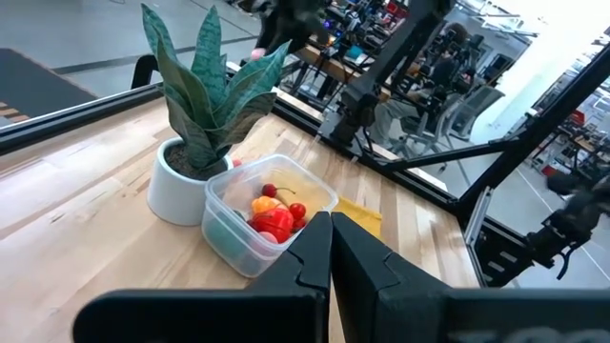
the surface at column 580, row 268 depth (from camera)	3379 mm
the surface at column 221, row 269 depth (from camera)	372 mm
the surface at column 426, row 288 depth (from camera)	57 mm
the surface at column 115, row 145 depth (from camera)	450 mm
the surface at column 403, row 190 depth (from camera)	788 mm
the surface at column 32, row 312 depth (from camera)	258 mm
